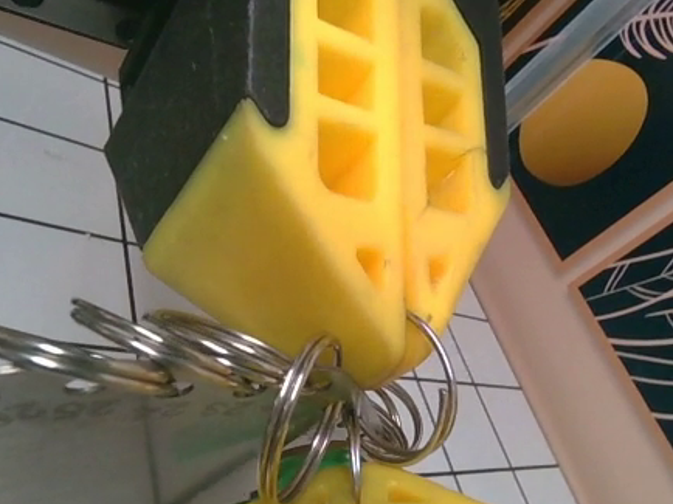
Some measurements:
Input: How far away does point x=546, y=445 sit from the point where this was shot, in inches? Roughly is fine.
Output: 28 in
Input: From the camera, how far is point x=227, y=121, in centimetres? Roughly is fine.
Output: 7 cm
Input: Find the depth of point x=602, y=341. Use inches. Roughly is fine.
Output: 29 in
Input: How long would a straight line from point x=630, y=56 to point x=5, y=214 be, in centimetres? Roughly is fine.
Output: 74 cm
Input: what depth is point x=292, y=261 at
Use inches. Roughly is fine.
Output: 3 in
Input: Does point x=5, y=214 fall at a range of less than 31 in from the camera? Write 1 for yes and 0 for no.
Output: 1
